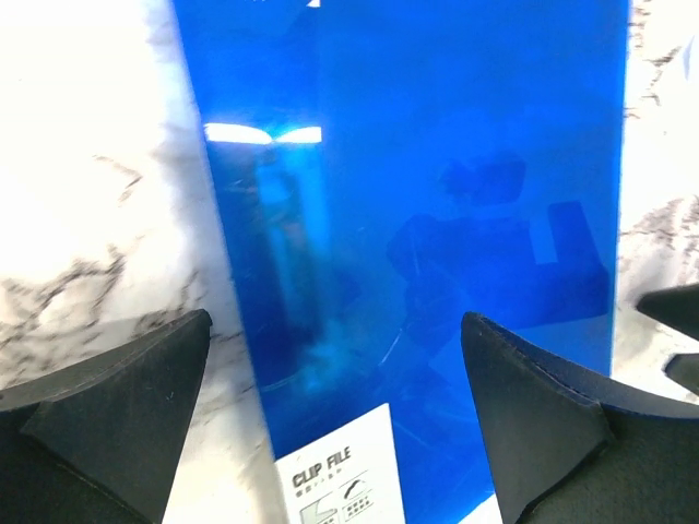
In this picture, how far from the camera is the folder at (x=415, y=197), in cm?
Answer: 18.7
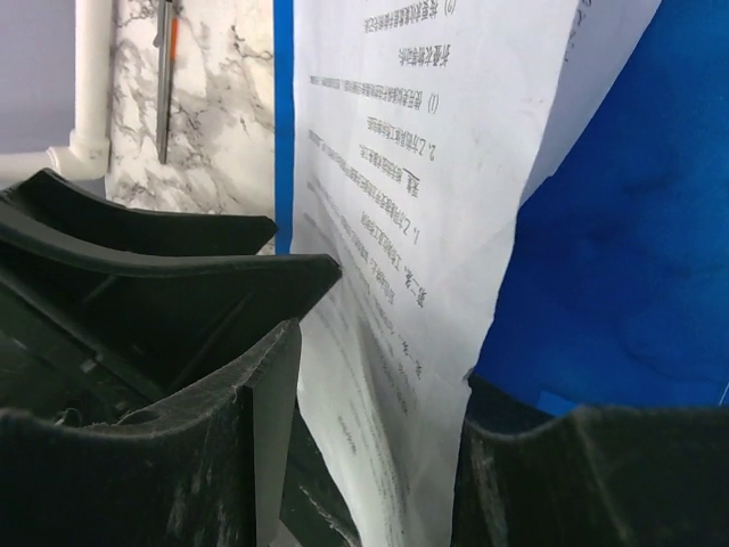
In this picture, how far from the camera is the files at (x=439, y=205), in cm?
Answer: 10.6
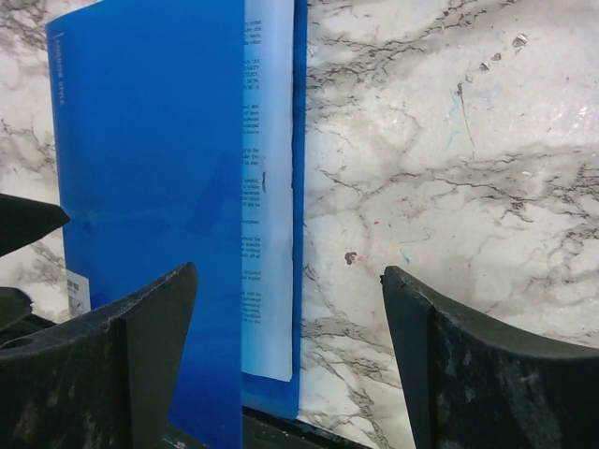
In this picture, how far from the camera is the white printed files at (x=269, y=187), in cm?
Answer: 26.1
